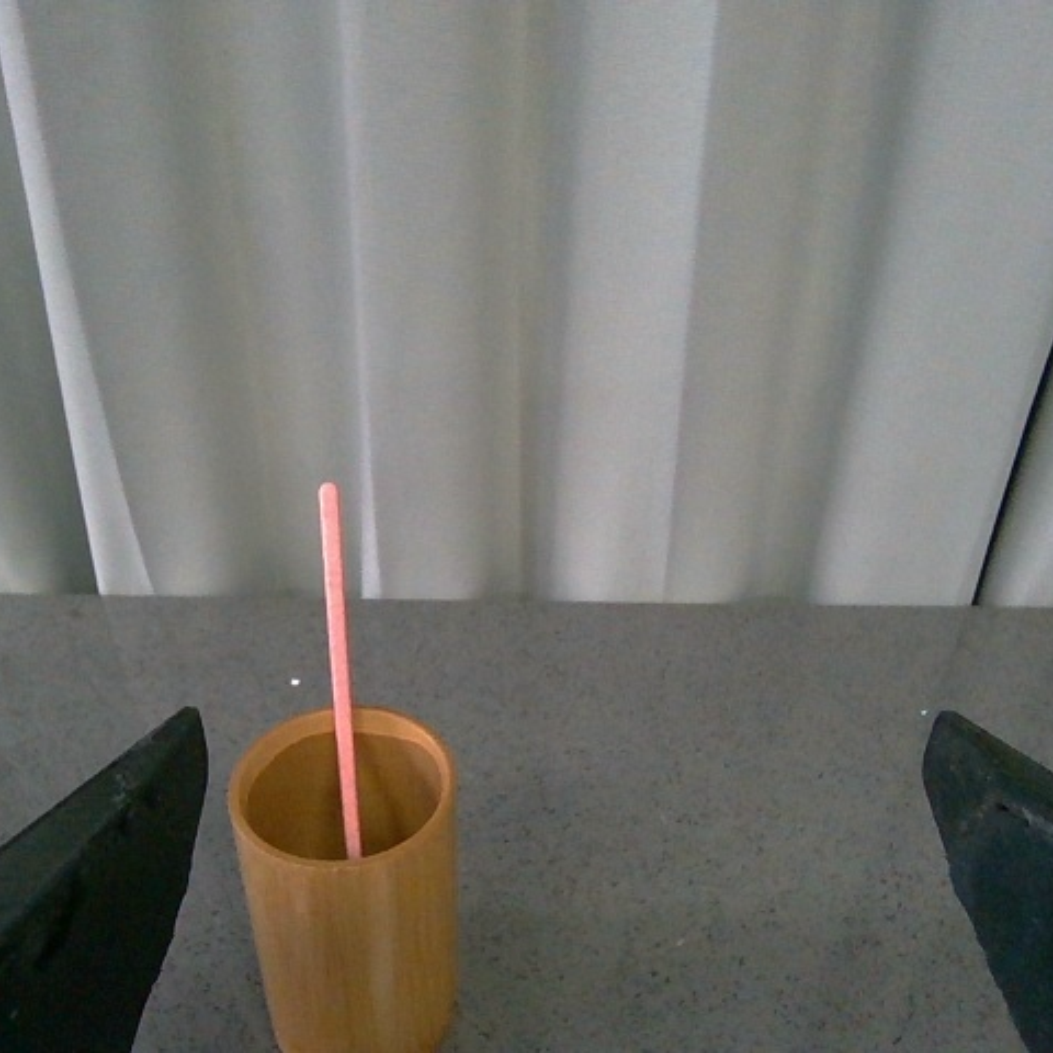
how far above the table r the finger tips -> About 29.0 centimetres.
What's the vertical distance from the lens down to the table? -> About 35.9 centimetres.
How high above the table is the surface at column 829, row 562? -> About 2.9 centimetres.
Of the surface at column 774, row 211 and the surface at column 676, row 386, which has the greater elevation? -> The surface at column 774, row 211.
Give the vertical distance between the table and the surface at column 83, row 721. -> About 0.0 centimetres.
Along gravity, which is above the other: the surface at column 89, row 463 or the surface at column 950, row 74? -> The surface at column 950, row 74.
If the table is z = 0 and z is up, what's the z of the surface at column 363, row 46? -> About 36.0 centimetres.
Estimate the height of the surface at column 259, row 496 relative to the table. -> About 7.0 centimetres.
